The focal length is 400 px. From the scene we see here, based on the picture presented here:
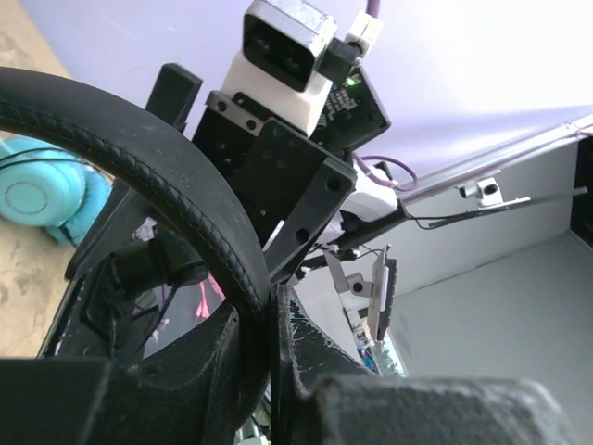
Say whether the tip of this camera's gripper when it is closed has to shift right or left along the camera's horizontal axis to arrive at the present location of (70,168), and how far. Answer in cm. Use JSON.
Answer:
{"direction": "left", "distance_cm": 20.9}

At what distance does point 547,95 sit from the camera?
0.850 metres

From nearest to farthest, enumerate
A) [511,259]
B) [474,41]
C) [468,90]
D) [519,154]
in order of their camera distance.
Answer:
[474,41], [468,90], [519,154], [511,259]

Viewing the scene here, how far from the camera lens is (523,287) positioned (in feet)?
10.263

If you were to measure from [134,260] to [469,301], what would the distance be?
318.6cm

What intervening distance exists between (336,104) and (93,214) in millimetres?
289

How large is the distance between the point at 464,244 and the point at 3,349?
128.32 inches

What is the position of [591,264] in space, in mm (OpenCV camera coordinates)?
(2263, 324, 3073)

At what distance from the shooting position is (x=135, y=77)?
2.175 ft

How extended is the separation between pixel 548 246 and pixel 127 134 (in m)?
3.779

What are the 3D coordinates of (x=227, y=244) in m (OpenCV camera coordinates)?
(-0.018, 0.006, 0.105)

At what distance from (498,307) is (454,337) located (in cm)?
41.7

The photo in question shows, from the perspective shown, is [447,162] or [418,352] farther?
[418,352]

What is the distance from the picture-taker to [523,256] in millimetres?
3254

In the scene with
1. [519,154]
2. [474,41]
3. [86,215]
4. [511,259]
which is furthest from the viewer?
[511,259]

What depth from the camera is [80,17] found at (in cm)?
60.2

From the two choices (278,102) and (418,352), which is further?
(418,352)

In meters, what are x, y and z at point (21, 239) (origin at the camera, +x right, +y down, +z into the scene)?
(-0.277, 0.017, 0.390)

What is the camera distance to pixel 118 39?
627mm

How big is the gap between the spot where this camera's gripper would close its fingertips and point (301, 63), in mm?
120

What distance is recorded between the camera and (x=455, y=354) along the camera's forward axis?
9.952 ft

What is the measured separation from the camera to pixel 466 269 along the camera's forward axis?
3.348 m

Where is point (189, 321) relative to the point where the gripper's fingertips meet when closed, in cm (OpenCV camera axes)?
(-17.1, 14.1, 52.3)

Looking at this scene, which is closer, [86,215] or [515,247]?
[86,215]

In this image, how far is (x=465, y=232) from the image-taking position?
10.195 feet

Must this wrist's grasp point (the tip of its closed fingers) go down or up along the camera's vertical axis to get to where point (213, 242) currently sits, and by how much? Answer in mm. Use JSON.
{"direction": "up", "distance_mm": 21}

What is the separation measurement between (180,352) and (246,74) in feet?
0.594
